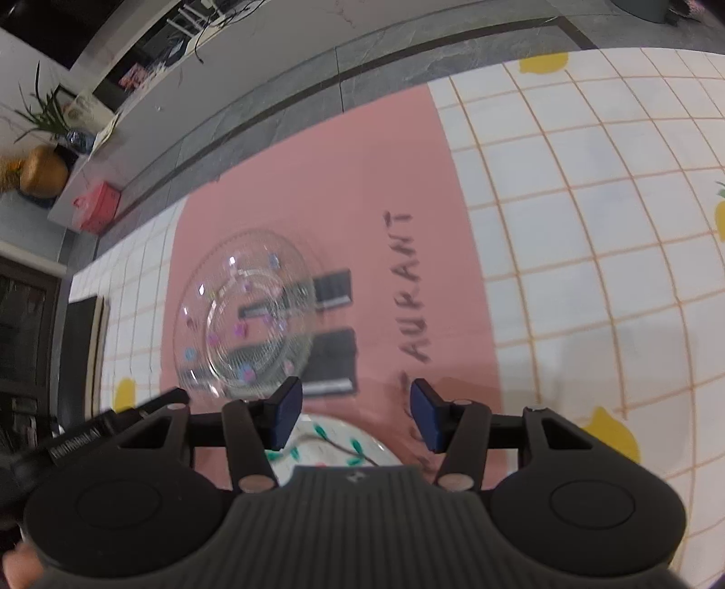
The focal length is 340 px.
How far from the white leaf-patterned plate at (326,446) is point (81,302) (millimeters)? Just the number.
452

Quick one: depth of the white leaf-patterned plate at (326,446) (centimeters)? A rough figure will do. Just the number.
19

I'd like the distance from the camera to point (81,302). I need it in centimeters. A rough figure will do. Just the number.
39

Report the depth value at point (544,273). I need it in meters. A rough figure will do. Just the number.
0.17

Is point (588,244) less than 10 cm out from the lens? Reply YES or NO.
NO

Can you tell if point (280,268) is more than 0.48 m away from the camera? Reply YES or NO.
NO

